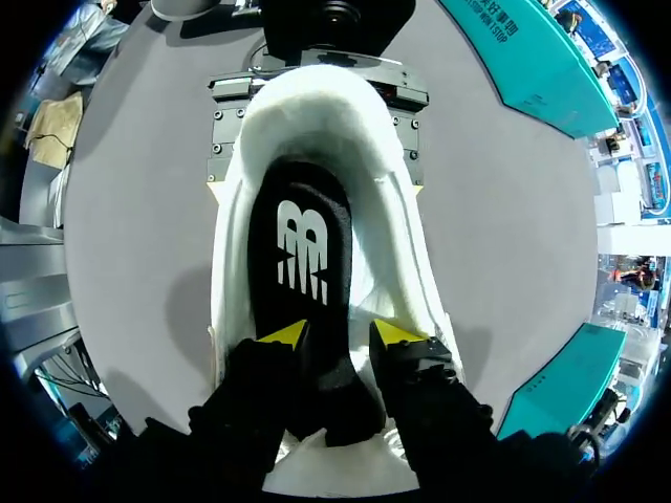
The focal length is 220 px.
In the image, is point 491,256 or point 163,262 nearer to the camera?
point 163,262

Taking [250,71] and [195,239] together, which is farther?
[195,239]

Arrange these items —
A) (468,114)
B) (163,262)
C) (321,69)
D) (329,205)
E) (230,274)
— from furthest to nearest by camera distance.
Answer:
(468,114) > (163,262) > (329,205) > (230,274) > (321,69)

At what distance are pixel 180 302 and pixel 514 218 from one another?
1.093 feet

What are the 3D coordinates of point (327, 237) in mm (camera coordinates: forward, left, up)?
(115, 7, 2)

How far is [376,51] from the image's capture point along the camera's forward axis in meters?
0.093

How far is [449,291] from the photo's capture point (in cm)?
17.5

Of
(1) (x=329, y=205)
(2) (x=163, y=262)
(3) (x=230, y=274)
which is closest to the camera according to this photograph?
(3) (x=230, y=274)

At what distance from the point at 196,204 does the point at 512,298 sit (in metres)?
0.321

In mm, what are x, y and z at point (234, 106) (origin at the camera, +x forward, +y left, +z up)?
(100, 61, 78)

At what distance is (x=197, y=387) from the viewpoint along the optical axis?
0.476 feet

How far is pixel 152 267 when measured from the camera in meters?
0.141

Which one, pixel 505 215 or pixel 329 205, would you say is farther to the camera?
pixel 505 215

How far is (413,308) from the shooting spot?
0.089m

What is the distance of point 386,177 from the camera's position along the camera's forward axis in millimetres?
73

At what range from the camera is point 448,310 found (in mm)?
175

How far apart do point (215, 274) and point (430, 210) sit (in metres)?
0.161

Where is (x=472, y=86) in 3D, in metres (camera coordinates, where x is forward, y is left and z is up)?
(0.183, -0.158, 0.186)

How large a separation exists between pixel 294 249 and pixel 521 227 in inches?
9.49

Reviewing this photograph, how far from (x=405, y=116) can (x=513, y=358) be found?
0.302 meters

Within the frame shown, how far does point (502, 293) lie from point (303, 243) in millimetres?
211

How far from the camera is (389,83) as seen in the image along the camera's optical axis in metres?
0.100

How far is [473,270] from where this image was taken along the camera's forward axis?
0.587ft
